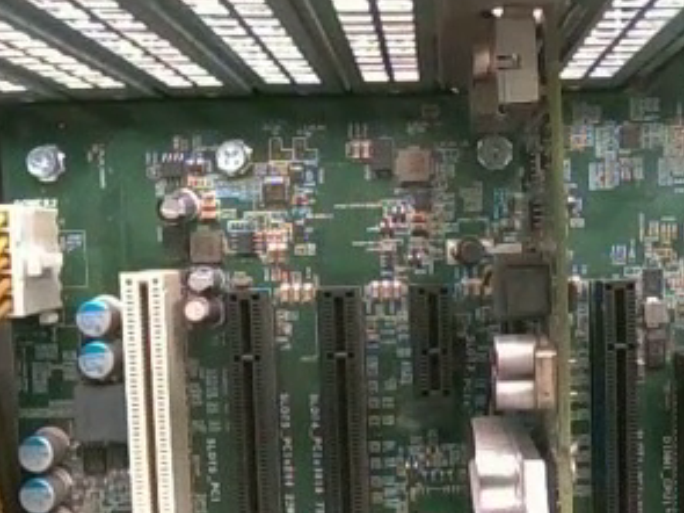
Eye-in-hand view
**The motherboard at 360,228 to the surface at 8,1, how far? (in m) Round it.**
0.10 metres

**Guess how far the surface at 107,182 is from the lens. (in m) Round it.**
0.21 metres

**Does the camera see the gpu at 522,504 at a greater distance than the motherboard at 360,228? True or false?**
False

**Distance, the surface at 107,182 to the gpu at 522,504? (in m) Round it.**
0.12 metres

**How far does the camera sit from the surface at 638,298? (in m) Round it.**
0.20 metres

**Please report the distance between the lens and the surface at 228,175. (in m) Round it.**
0.21 metres

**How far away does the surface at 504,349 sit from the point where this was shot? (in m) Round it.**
0.15 metres

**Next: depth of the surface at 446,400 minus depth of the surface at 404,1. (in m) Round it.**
0.07 metres

